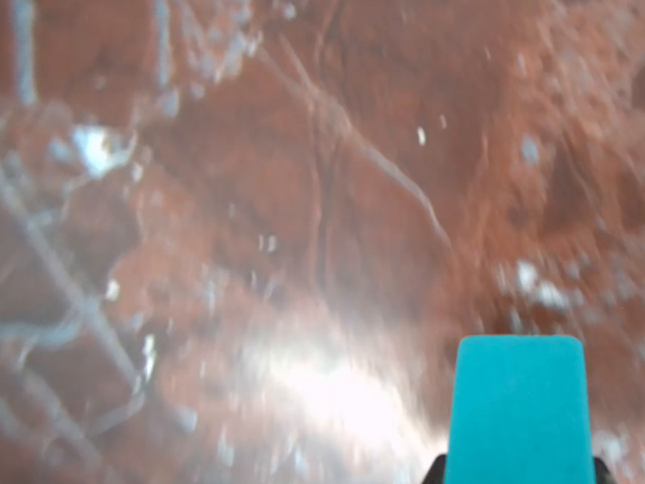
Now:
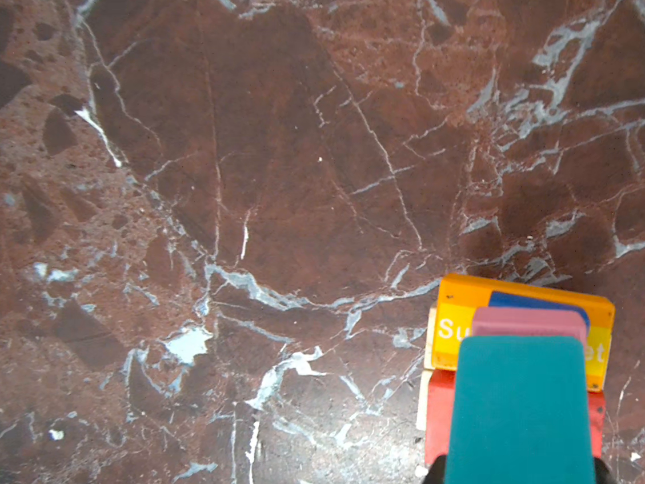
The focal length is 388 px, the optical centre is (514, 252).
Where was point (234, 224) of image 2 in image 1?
out of view
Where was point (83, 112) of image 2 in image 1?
out of view
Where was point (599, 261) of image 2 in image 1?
out of view
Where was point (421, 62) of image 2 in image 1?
out of view
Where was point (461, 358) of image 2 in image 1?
moved
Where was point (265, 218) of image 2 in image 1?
out of view
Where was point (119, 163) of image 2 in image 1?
out of view
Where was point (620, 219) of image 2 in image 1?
out of view
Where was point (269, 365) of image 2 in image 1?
out of view
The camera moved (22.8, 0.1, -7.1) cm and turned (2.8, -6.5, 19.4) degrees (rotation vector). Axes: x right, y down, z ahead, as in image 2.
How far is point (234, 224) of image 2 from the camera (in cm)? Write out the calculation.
Same point in image 1: out of view, so can't triangulate
Depth by eye ≈ 16.9 cm
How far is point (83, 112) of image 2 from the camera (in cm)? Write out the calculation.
Same point in image 1: out of view, so can't triangulate
Depth by eye ≈ 16.5 cm
